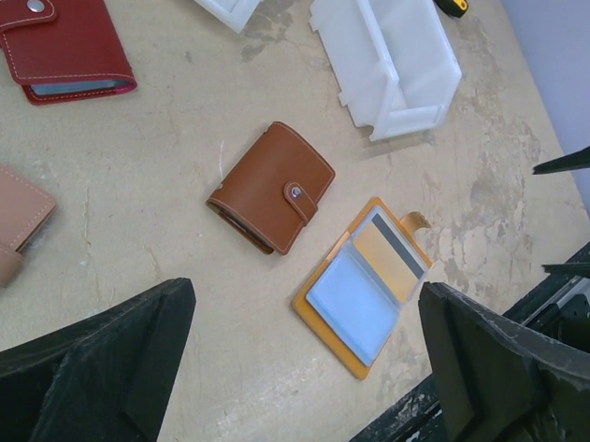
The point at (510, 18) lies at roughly 74.4 cm from the camera.
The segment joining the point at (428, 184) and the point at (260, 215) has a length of 24.4 cm.
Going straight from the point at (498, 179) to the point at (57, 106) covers 53.4 cm.
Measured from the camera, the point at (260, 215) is 33.6 cm away.
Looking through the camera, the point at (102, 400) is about 9.1 cm away.
